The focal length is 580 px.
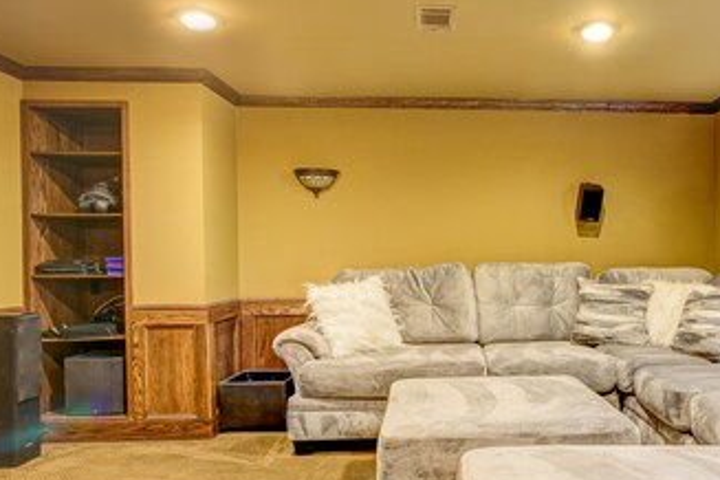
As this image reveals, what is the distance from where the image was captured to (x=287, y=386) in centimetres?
381

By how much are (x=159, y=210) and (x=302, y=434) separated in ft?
5.58

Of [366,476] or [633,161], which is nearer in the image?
[366,476]

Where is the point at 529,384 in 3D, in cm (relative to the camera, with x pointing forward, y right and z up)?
(257, 80, -68)

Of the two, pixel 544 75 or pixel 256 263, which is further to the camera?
pixel 256 263

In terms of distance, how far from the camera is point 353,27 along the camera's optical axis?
3.11 m

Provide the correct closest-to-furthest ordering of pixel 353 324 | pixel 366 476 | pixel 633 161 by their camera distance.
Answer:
pixel 366 476, pixel 353 324, pixel 633 161

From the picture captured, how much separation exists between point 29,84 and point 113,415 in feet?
6.86

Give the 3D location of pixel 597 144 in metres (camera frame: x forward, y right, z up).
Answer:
(4.26, 1.86, 0.75)

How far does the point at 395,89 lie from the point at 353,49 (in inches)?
31.9

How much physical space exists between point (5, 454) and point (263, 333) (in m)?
1.60

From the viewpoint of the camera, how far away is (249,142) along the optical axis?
15.1ft

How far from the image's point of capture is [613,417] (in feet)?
6.57

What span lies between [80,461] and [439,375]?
198 centimetres

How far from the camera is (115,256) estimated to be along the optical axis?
432 cm

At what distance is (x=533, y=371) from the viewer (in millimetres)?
3157

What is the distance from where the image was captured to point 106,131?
443 centimetres

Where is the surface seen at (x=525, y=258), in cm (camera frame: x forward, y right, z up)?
(437, 132, -15)

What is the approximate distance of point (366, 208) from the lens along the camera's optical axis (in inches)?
177

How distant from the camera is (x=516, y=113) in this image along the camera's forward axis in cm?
434

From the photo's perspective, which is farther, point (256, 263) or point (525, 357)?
point (256, 263)

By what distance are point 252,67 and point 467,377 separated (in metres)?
2.34

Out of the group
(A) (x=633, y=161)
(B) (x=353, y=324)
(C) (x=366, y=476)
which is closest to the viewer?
(C) (x=366, y=476)
